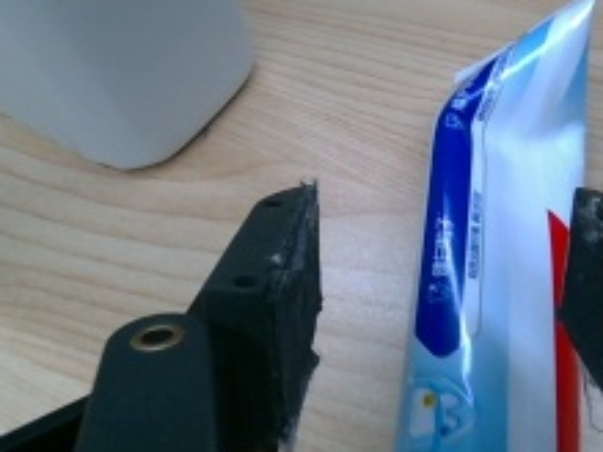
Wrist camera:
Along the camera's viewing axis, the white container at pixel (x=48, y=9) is 0.150 m out.
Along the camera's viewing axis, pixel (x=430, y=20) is 0.222 m out.
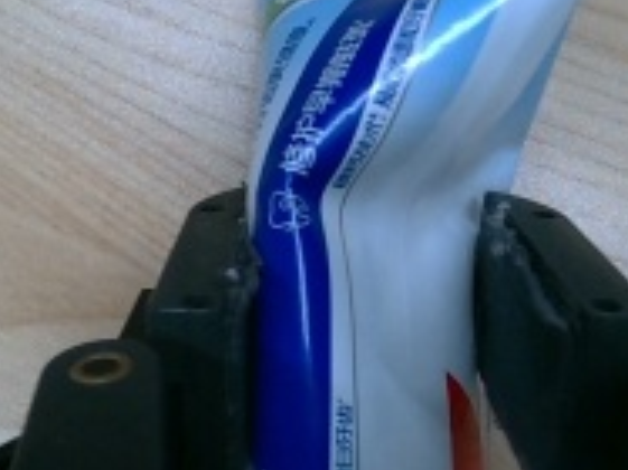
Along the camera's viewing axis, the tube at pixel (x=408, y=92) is 0.083 m out.
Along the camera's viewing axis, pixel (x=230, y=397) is 0.074 m out.
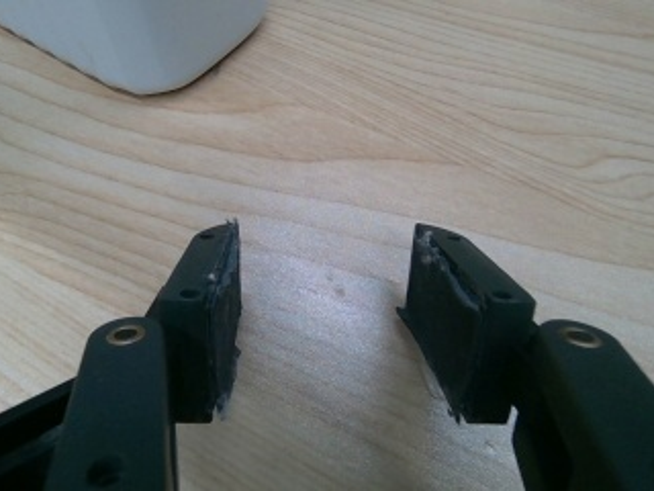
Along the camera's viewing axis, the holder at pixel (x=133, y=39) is 0.120 m out.
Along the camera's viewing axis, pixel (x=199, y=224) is 0.120 m out.
